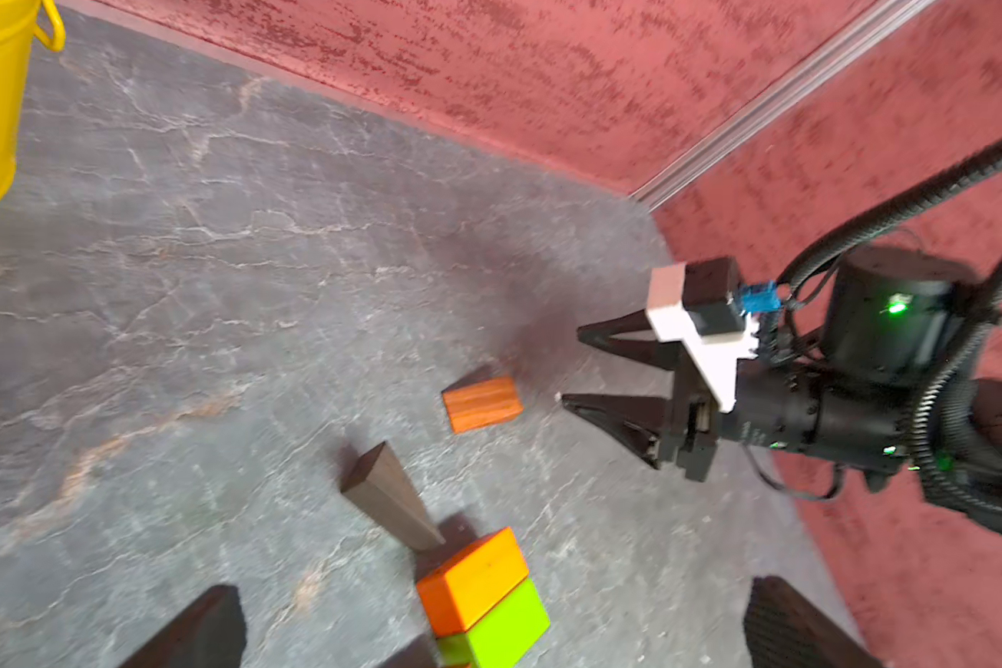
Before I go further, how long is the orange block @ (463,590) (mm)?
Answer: 65 mm
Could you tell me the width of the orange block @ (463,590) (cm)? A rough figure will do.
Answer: 3 cm
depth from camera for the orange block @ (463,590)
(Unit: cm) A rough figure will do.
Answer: 29 cm
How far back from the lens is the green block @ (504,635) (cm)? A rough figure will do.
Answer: 29 cm
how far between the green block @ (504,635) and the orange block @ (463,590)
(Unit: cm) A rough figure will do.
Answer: 3 cm
